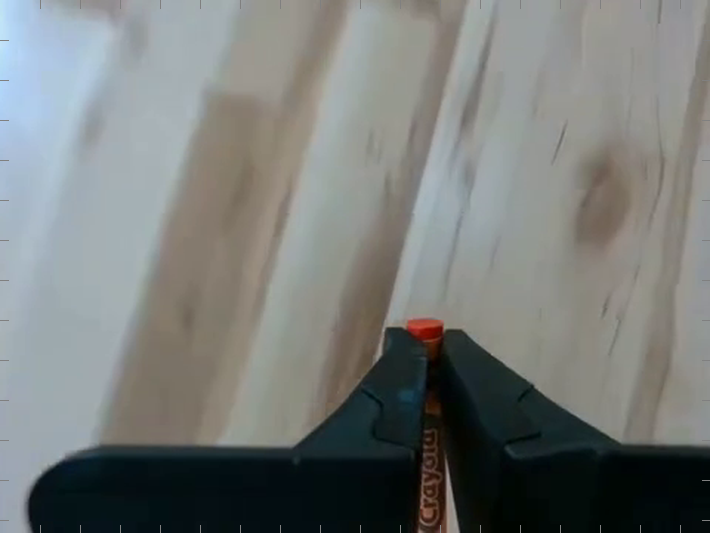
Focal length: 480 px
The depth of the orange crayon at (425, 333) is 9.9 centimeters.
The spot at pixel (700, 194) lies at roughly 16.4 centimeters from the camera.
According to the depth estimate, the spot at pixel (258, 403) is 16.9 centimeters from the camera.
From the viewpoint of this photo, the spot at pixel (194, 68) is 18.9 centimeters away.
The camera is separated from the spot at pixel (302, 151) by 18.0 centimeters.
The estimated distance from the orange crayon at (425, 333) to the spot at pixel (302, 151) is 10.5 centimeters.
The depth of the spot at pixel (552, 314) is 16.4 centimeters.
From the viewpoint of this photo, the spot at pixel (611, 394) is 15.8 centimeters away.
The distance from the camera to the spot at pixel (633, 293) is 16.2 centimeters.
